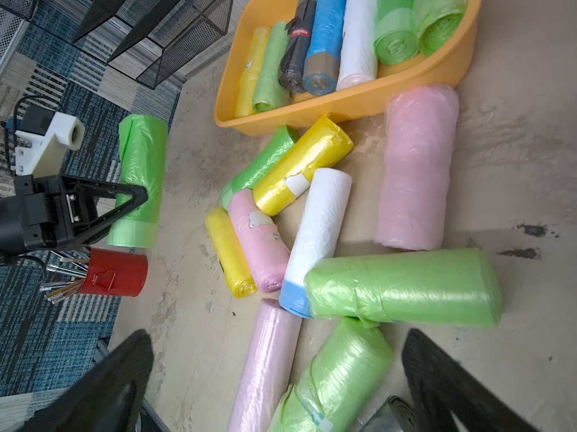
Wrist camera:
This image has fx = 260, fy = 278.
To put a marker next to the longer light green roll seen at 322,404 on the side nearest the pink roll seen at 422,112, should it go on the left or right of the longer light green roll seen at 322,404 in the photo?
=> right
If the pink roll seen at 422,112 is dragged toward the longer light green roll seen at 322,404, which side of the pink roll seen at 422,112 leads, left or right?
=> left
